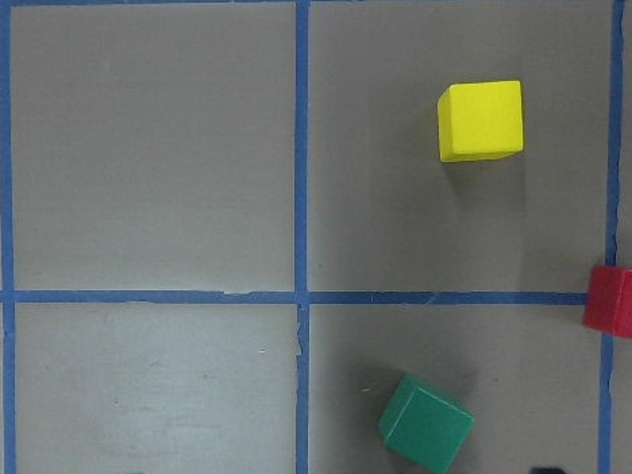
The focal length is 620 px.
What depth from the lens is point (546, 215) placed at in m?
0.499

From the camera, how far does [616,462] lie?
50.0 centimetres

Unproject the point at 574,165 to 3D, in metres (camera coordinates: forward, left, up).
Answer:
(0.499, -0.201, 0.056)

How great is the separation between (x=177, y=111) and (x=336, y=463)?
0.310m

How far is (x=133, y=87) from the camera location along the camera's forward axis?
497 mm

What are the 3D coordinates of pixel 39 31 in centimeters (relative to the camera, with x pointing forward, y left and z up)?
(49.7, 22.2, 16.5)

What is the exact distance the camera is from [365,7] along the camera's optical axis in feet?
1.634

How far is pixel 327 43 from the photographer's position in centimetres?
49.8

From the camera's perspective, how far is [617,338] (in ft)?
1.640

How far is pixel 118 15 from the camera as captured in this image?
497mm

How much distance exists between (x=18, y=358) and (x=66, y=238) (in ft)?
0.351

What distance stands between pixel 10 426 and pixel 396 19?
45.3 cm

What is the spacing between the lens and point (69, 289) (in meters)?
0.498

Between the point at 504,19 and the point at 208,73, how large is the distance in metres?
0.235

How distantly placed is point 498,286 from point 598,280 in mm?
73

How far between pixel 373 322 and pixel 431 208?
0.101m

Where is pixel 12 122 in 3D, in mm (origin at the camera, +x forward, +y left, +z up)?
(497, 245, 93)

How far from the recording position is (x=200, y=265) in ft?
1.635
